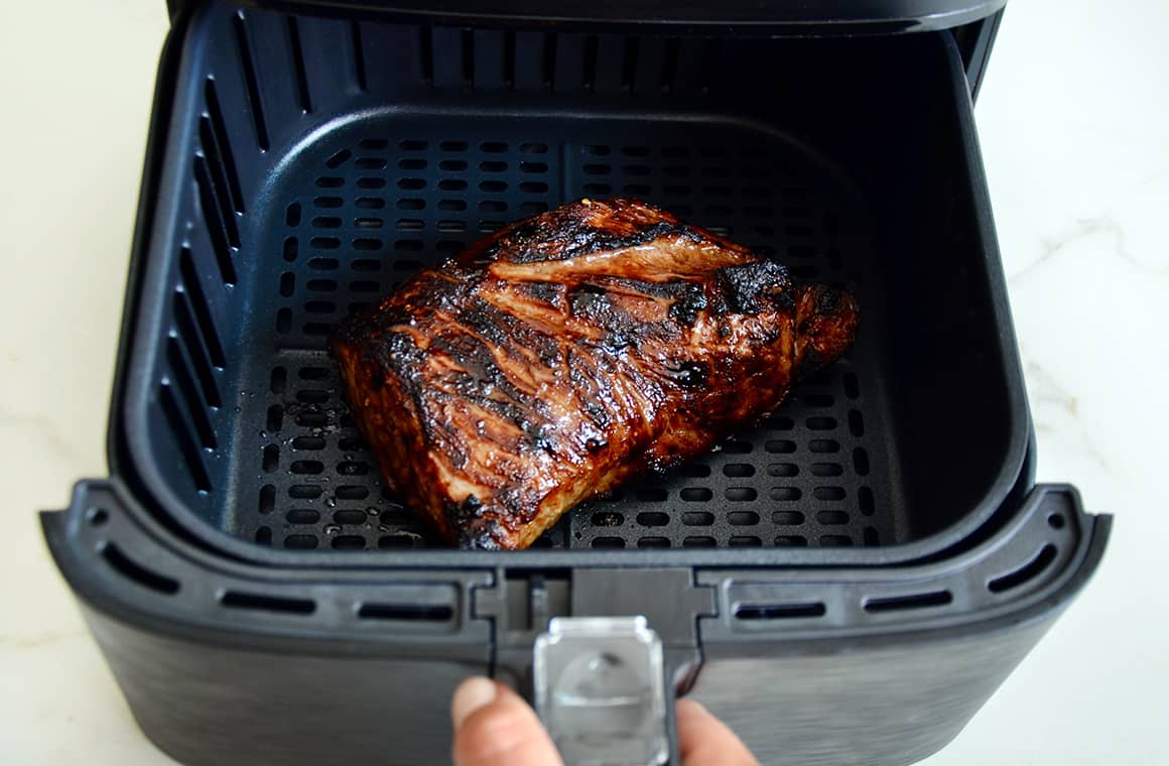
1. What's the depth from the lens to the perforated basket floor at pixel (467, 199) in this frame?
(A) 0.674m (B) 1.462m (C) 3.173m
A
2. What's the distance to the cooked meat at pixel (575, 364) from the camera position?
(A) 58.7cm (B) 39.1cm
A
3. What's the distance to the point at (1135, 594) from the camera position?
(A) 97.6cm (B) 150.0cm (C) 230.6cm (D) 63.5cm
D
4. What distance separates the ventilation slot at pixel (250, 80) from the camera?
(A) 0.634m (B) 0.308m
A
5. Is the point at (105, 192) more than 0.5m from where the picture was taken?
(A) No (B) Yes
B
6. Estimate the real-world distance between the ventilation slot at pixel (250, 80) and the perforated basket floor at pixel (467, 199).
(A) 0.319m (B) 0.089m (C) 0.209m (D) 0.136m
B
